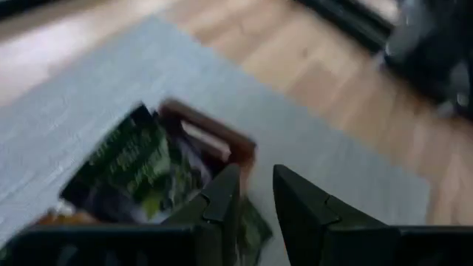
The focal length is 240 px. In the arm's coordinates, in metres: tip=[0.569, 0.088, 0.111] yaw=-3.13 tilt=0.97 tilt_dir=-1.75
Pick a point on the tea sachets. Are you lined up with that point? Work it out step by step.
Tea sachets: pixel (137, 166)
Going straight down, the gripper lands at: (221, 226)
Gap right in the picture ~ -0.060 m
Gap up in the picture ~ 0.015 m
Picture right, in the arm's axes = (cos(yaw), sin(yaw)) = (cos(-3.13), sin(-3.13)) = (-1.000, -0.012)
Picture up, in the arm's axes = (-sin(yaw), cos(yaw)) = (0.012, -1.000)
Move = gap right * picture right + gap up * picture up = -0.060 * (-1.000, -0.012) + 0.015 * (0.012, -1.000) = (0.060, -0.014) m
New position = tip + move = (0.569, 0.088) + (0.060, -0.014) = (0.629, 0.074) m
Length of the move = sqrt(0.060**2 + (-0.014)**2) = 0.062 m
Lined up (within 0.02 m)? 0.062 >= 0.02, so no
